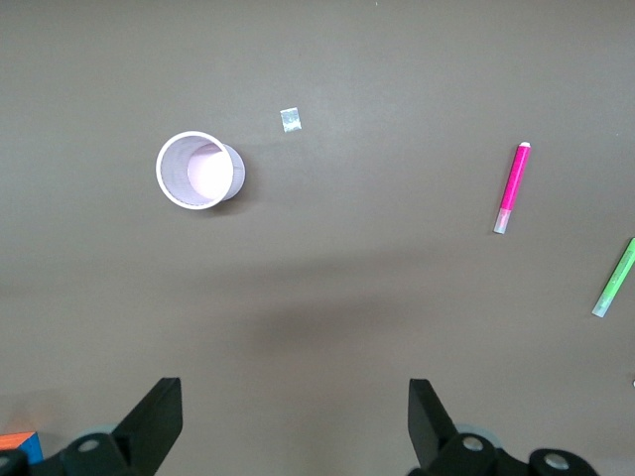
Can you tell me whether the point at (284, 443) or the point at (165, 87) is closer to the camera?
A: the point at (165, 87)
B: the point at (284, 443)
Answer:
A: the point at (165, 87)
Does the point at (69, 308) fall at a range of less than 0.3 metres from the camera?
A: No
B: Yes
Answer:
A: No
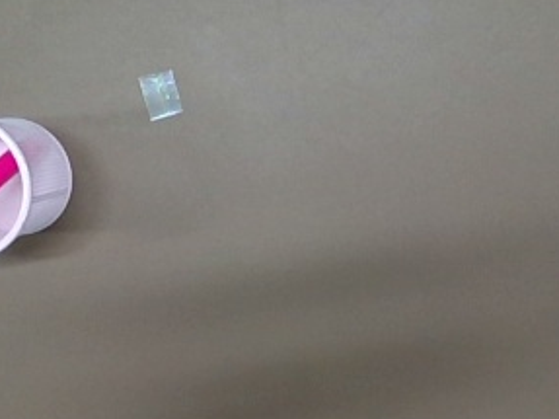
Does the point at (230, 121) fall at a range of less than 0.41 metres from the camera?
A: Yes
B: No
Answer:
B: No
